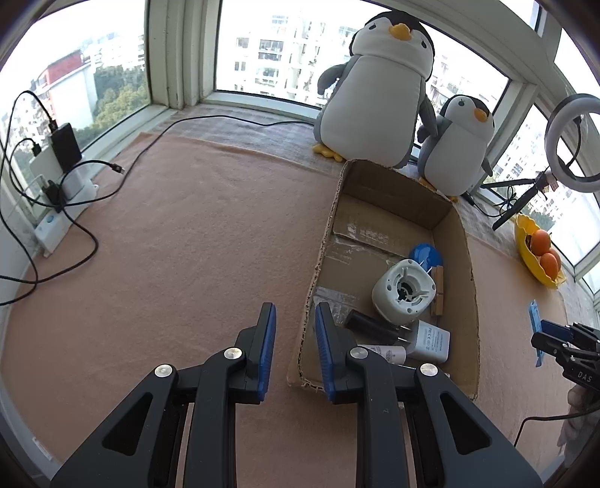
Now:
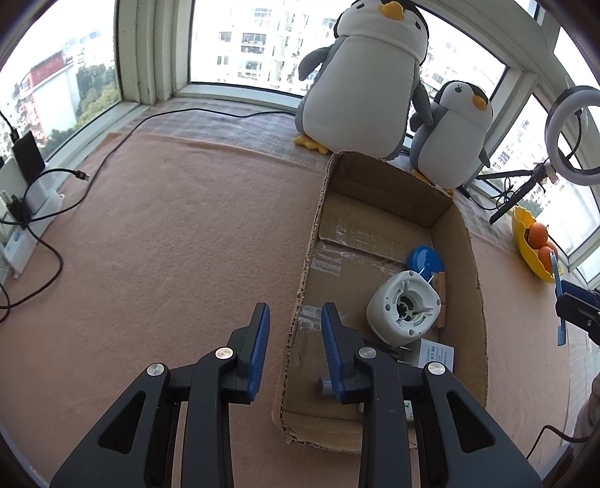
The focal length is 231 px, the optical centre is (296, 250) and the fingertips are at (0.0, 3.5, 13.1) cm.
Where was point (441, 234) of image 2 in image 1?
[442, 235]
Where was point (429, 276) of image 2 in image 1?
[427, 268]
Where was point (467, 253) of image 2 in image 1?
[463, 251]
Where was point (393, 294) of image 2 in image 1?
[394, 278]
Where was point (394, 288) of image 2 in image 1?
[395, 272]
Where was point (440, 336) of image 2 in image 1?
[438, 323]
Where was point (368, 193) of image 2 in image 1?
[377, 196]
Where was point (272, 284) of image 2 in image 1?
[291, 268]
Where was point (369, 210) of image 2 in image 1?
[378, 212]
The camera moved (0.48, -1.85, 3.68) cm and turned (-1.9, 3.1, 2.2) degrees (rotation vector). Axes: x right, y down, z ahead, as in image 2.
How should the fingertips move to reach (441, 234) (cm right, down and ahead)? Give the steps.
Match in image 1: (442, 235)
Lens distortion: too large to triangulate
Depth ≈ 25.0 cm
Right of the camera ≈ 18.4 cm
Down from the camera ≈ -2.0 cm
Offset = (right, down, depth) - fingertips = (18.4, -2.0, 25.0) - (0.0, 3.5, 13.1) = (18.4, -5.5, 11.9) cm
Between the fingers? no
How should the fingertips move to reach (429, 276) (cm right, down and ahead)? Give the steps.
Match in image 1: (427, 268)
Lens distortion: noticeable, but triangulation still works here
With the camera's turn undone = (427, 268) rotated by (1.9, -3.1, -2.2) degrees = (411, 255)
Disparity in y = 255 - 276 = -21 px
Pixels from centre = 255 - 250 = 5 px
Depth = (focal length × move down - pixels from centre × move ahead) / disparity = (231 × (-1.85) - 5 × 3.68) / (-21) = (-427.35 - 18.4) / (-21) = -445.75 / (-21) = 21.2 cm
Right of the camera ≈ 13.9 cm
Down from the camera ≈ 2.7 cm
Offset = (right, down, depth) - fingertips = (13.9, 2.7, 21.2) - (0.0, 3.5, 13.1) = (13.9, -0.8, 8.1) cm
Between the fingers? no
